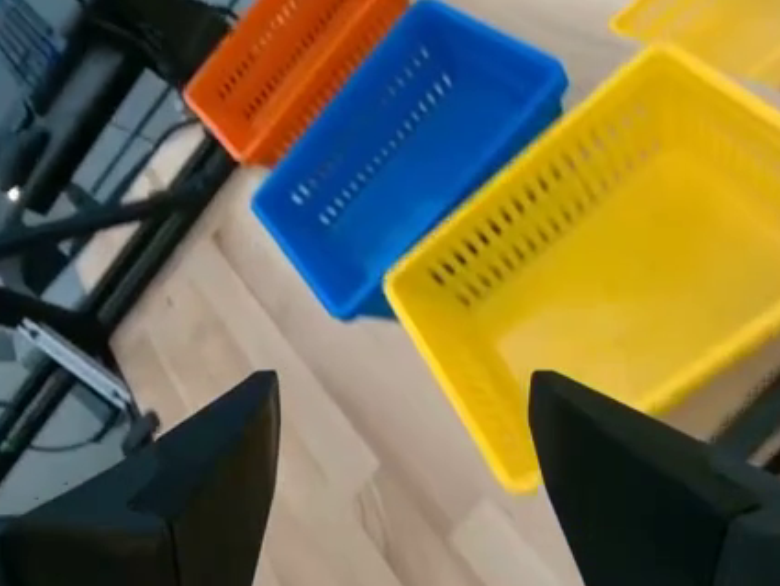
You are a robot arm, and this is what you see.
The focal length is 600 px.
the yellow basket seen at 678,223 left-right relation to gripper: right
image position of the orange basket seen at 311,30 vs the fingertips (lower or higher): higher
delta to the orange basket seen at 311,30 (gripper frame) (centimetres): 4.7 to the left, 8.3 up, 38.6 forward
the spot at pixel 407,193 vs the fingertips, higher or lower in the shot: higher
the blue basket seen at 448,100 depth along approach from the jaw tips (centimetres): 28.1
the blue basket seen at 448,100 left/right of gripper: right
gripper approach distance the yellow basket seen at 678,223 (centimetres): 15.9
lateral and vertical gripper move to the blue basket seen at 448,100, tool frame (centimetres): 4.3 to the right, 3.8 up
